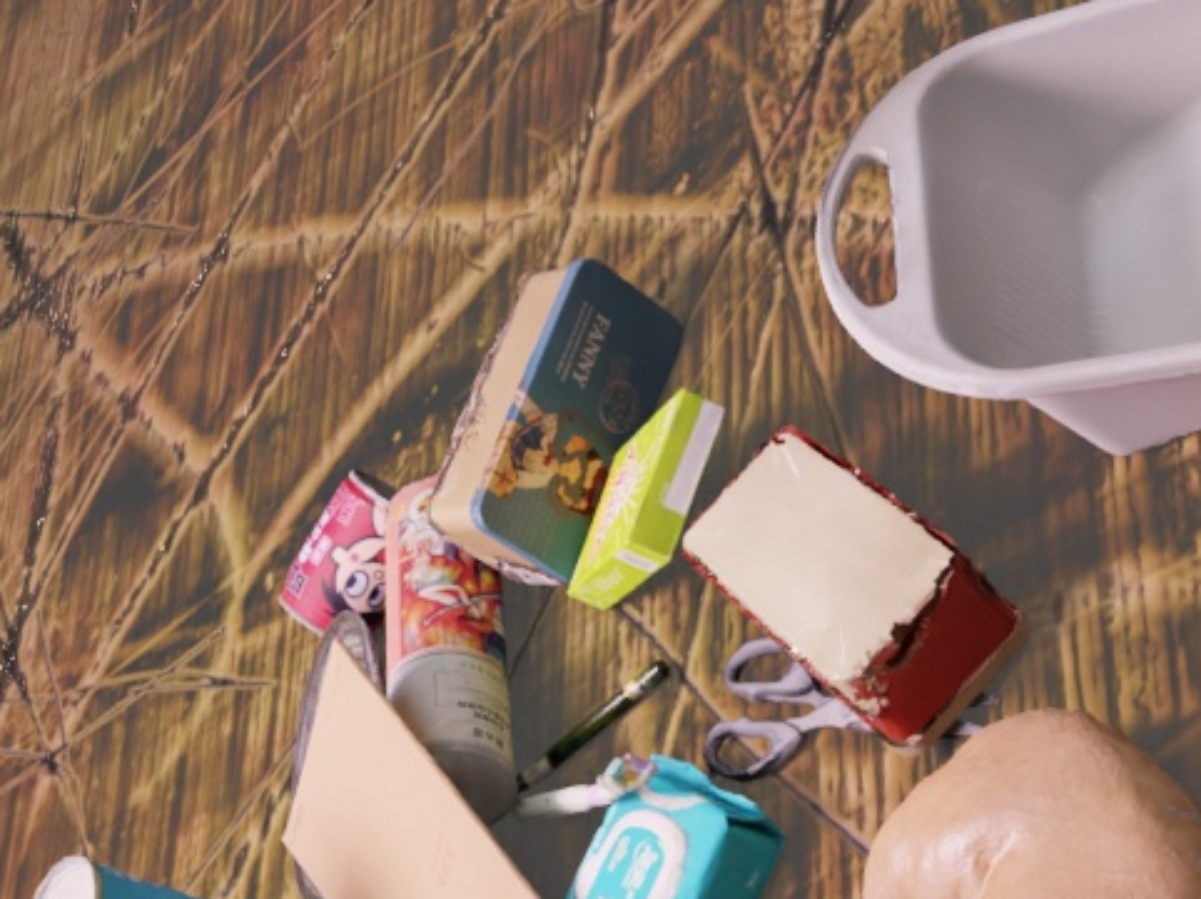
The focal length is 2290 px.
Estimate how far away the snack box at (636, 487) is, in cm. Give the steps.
Edges: (686, 390), (607, 608)
Real span: about 12.0 cm
Span in pixels = sqrt((686 - 607)^2 + (608 - 390)^2) = 232 px
Distance = focal length * real span / span in pixels = 2290 * 12.0 / 232 = 118.4 cm
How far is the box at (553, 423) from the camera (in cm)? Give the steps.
Edges: (626, 280), (479, 560)
Real span: about 17.6 cm
Span in pixels = sqrt((626 - 479)^2 + (560 - 280)^2) = 316 px
Distance = focal length * real span / span in pixels = 2290 * 17.6 / 316 = 127.5 cm
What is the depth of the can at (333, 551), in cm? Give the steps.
Edges: (387, 488), (307, 629)
Real span: about 10.0 cm
Span in pixels = sqrt((387 - 307)^2 + (629 - 488)^2) = 162 px
Distance = focal length * real span / span in pixels = 2290 * 10.0 / 162 = 141.4 cm
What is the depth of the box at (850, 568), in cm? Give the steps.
Edges: (736, 475), (978, 697)
Real span: about 15.1 cm
Span in pixels = sqrt((978 - 736)^2 + (697 - 475)^2) = 328 px
Distance = focal length * real span / span in pixels = 2290 * 15.1 / 328 = 105.4 cm
